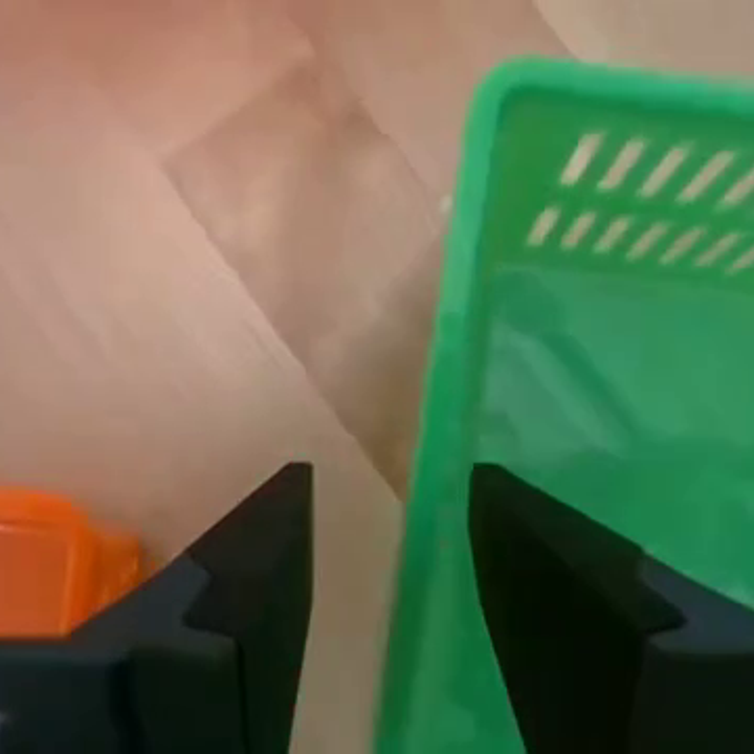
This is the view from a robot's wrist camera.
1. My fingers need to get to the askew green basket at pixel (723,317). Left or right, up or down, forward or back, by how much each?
It needs 0.077 meters right, 0.015 meters up and 0.053 meters forward.
